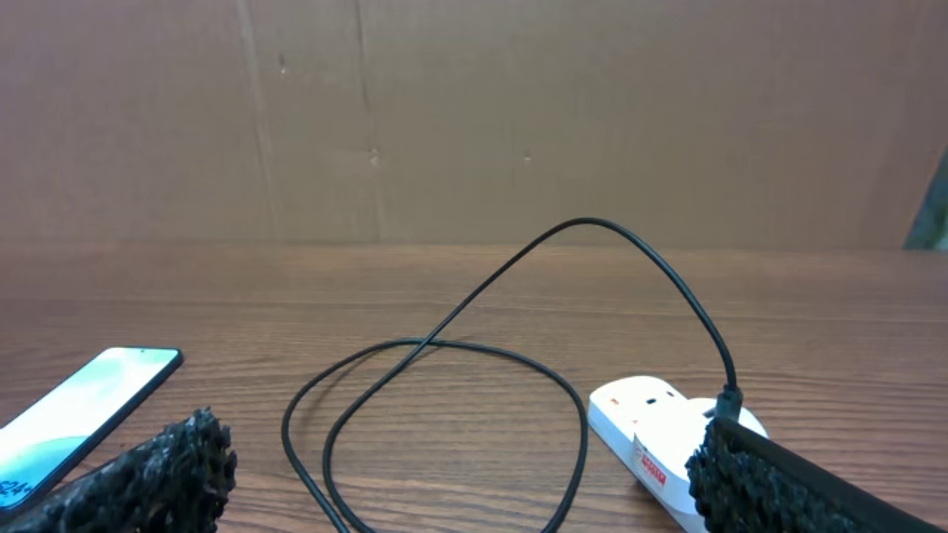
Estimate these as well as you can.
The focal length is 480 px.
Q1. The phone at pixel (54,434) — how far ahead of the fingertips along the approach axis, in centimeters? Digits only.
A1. 18.1

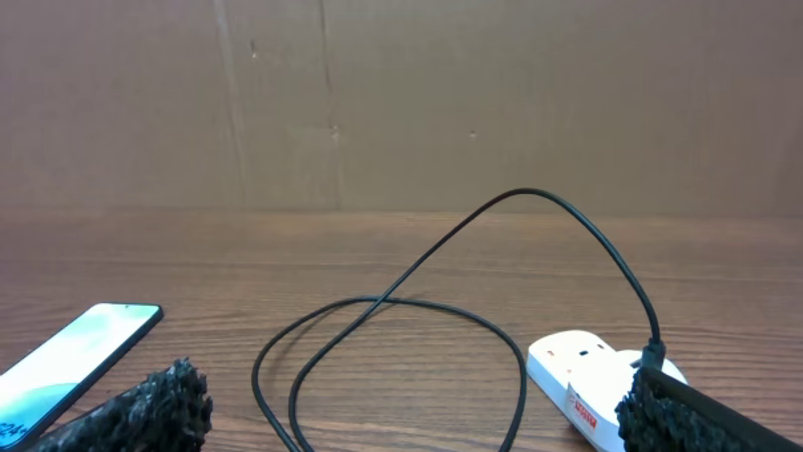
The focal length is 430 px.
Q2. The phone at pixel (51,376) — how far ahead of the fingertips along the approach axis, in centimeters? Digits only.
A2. 18.6

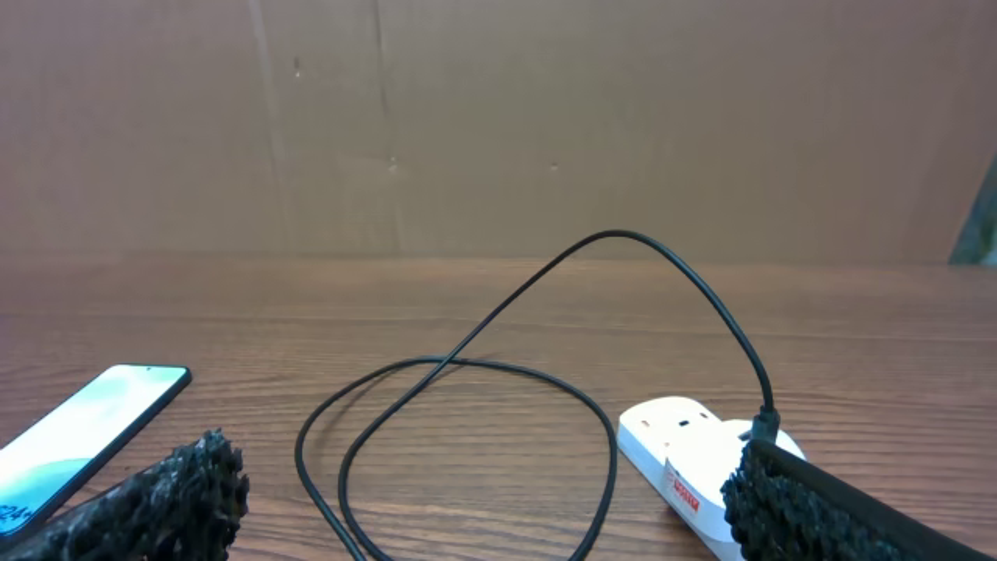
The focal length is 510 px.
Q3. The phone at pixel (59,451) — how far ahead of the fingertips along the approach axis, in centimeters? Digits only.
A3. 18.6

